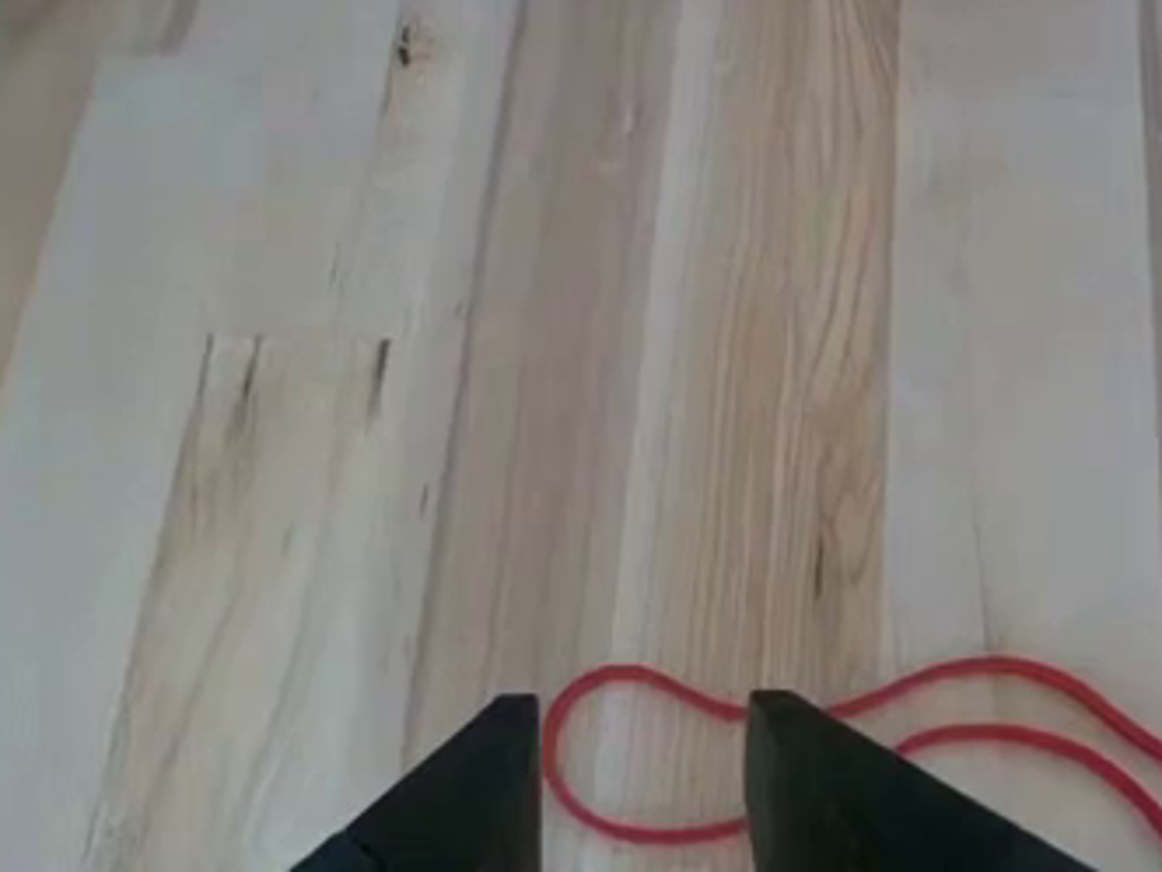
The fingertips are 77 mm off the work surface.
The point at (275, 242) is 0 mm above the work surface.
